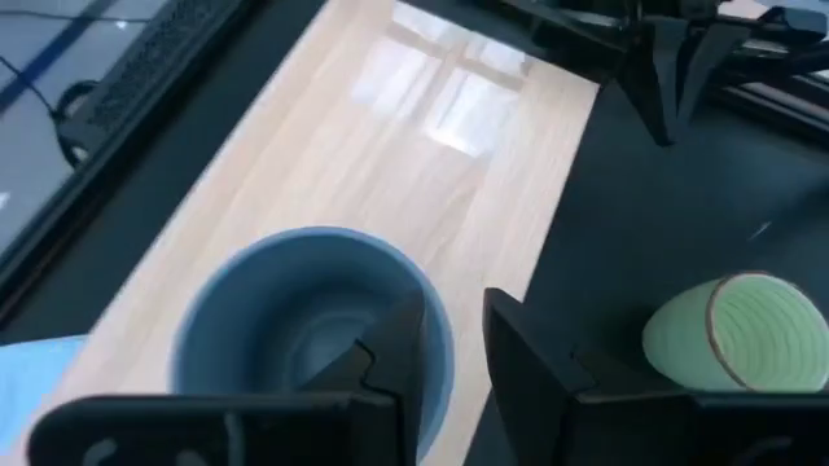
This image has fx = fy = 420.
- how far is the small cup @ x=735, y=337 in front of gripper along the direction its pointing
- about 151 millimeters
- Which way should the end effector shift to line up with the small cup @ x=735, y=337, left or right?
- right
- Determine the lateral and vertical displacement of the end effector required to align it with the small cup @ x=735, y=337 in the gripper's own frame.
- right: 210 millimeters, then down: 108 millimeters
